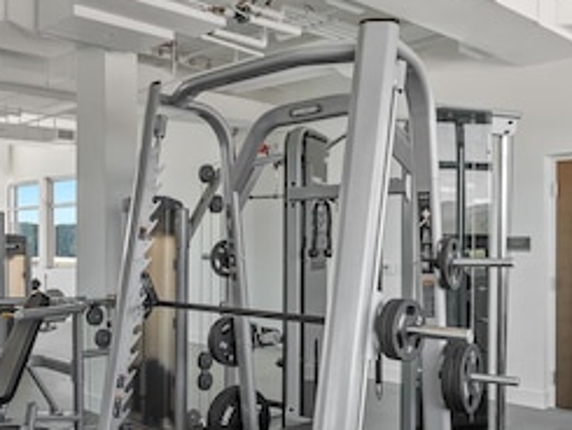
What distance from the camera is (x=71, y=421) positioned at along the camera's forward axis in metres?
4.71

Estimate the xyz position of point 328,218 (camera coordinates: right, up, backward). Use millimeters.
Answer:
(218, -29, -4389)

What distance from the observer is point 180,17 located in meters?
4.78

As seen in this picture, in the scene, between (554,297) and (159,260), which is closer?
(159,260)

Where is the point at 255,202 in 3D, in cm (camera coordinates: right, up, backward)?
(-40, 14, -851)

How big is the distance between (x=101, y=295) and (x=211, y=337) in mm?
1634

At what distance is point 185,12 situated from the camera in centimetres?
472

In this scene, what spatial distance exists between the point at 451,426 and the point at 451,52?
4079 millimetres

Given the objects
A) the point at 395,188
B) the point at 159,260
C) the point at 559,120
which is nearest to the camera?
the point at 395,188

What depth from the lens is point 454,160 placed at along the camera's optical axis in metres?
4.07

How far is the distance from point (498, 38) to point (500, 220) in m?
1.87

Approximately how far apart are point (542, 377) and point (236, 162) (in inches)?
149

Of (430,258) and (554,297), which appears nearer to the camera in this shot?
(430,258)

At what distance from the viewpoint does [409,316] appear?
2772mm

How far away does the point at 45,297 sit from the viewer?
426 cm

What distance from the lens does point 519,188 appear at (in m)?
6.54

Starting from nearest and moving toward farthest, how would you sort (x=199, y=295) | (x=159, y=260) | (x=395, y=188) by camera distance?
(x=395, y=188)
(x=159, y=260)
(x=199, y=295)

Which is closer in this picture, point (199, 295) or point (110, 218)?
point (110, 218)

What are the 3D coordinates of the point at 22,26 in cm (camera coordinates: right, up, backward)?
(-183, 130, -481)

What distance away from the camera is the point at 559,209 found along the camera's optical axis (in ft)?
21.0

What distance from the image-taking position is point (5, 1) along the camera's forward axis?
4702mm

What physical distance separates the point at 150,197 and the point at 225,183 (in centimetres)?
52

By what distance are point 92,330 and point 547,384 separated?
149 inches
